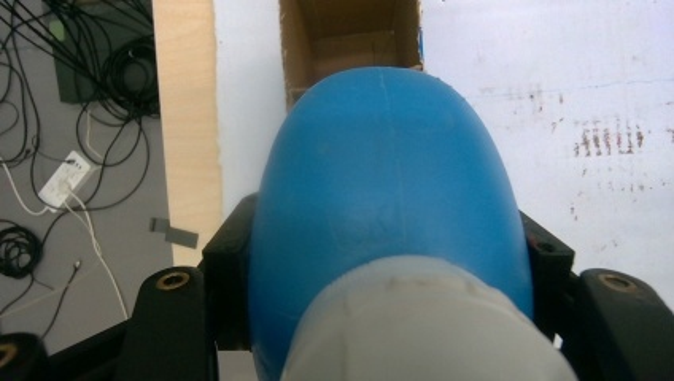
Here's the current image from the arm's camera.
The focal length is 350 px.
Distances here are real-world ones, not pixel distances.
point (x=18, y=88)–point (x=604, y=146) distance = 1671 mm
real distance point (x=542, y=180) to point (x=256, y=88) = 355 mm
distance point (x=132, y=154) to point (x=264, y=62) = 964 mm
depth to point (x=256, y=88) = 424 mm
